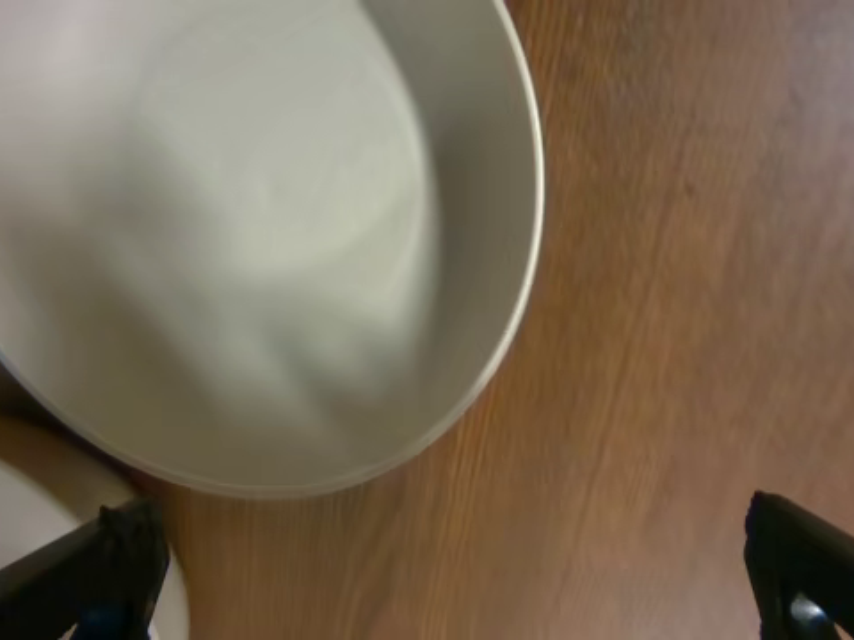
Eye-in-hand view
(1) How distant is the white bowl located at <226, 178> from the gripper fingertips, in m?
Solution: Something like 0.171 meters.
